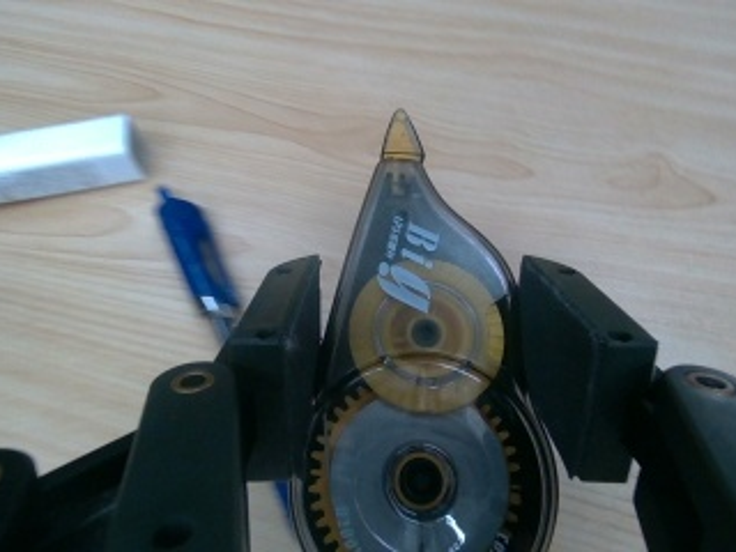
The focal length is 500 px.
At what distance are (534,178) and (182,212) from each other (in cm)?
13.2

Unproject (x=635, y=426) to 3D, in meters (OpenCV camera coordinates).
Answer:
(0.039, 0.022, 0.072)

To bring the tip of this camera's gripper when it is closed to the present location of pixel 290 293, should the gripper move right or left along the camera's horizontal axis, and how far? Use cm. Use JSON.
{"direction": "left", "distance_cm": 2.2}

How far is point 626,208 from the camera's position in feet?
0.604

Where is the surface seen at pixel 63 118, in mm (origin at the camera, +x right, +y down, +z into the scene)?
(-133, -69, 217)

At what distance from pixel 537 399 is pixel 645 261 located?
0.366 ft

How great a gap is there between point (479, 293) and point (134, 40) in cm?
22.7

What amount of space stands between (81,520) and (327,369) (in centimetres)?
4.4

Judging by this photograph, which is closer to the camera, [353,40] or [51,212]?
[51,212]

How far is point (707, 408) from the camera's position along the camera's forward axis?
0.202 feet

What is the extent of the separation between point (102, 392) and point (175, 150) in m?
0.100

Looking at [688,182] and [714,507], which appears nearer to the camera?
[714,507]

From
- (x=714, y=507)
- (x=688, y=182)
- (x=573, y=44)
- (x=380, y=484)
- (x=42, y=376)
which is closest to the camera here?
(x=714, y=507)

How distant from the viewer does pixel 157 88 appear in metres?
0.223

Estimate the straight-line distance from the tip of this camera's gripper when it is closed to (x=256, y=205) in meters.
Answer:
0.101

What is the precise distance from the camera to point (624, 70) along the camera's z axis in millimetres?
215

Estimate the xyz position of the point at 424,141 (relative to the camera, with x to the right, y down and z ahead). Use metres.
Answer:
(0.023, -0.054, 0.202)

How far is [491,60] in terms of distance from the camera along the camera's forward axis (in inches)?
8.69

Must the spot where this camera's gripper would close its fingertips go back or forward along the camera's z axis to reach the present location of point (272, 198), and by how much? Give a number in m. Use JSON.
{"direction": "forward", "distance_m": 0.081}

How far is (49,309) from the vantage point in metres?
0.177

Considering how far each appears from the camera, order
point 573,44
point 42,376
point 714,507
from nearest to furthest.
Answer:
point 714,507 < point 42,376 < point 573,44

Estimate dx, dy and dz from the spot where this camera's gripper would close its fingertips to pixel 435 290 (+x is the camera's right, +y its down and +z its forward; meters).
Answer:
(0.004, -0.004, -0.017)

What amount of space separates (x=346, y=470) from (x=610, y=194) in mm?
153

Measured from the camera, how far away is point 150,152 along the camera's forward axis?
0.206 m

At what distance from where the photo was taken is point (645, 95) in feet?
0.681

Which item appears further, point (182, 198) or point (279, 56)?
point (279, 56)

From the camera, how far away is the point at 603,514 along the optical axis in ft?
0.461
